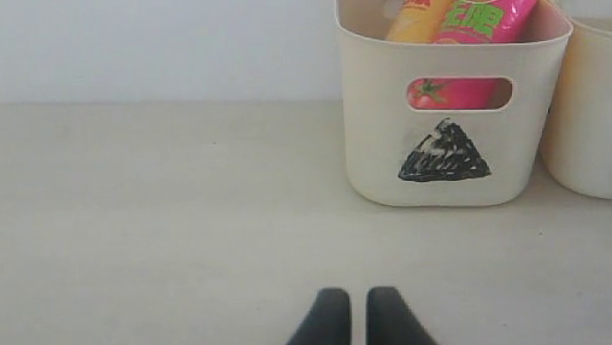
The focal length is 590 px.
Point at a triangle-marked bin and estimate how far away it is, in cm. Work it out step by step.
Position in the image: (412, 156)
Opposite edges: (343, 86), (553, 86)
Size in pixels = 553 − 343 = 210 px
Actual size ≈ 15.6 cm
Distance from the camera = focal length × actual size / size in pixels = 590 × 15.6 / 210 = 43.8 cm
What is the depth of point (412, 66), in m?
0.41
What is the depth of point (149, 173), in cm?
54.1
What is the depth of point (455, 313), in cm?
39.4
